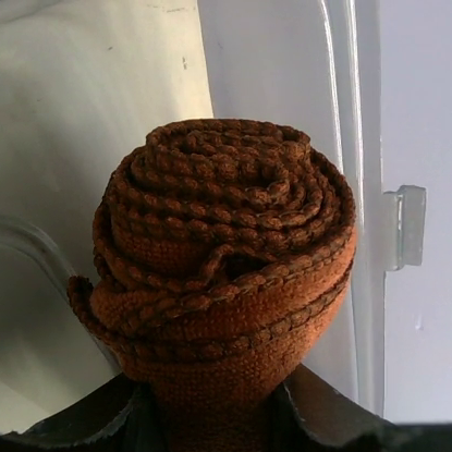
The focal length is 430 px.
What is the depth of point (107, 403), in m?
0.085
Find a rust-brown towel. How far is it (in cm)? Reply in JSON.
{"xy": [224, 236], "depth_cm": 8.0}
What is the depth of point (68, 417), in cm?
7.8
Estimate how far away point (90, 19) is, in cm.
13.3
